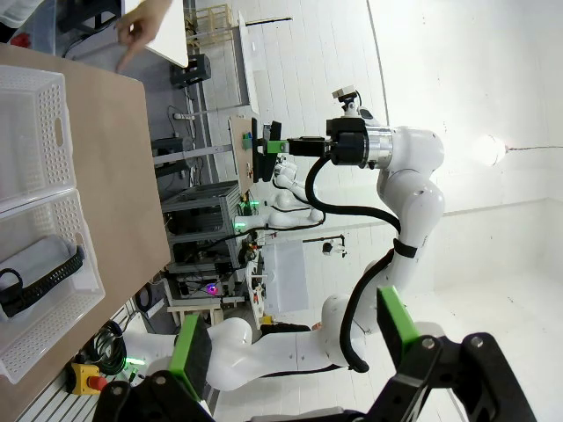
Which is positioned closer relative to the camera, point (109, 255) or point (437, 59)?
point (109, 255)

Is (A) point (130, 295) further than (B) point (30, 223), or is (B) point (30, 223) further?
(A) point (130, 295)

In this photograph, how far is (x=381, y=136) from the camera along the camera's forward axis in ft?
1.830

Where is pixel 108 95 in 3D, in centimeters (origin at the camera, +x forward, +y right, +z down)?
(70.4, -45.3, -31.3)

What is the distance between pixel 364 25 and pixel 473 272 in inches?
138.70

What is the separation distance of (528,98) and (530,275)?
2404mm

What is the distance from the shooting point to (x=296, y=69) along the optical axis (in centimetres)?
354.7

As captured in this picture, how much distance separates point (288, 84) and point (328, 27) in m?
0.877

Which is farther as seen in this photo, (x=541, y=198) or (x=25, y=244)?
(x=541, y=198)

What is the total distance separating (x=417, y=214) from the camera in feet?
1.784

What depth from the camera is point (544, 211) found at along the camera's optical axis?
3402 millimetres

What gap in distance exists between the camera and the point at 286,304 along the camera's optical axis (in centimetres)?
258.8

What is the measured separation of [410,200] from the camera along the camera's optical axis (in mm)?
546

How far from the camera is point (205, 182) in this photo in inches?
152.24

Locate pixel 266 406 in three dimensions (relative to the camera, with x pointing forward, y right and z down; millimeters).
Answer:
(2537, -155, 1725)

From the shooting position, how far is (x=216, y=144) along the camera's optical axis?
3.805m

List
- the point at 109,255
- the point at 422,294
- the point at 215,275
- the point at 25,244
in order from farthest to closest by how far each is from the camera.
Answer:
the point at 422,294
the point at 215,275
the point at 109,255
the point at 25,244

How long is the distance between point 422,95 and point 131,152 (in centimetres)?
356.2

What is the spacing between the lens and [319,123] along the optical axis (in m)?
3.686

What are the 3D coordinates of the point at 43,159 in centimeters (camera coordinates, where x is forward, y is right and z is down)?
(46.7, -44.3, -10.4)

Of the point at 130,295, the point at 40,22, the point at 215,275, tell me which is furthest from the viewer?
the point at 215,275

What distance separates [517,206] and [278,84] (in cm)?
351.7

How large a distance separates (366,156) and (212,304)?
94.18 inches
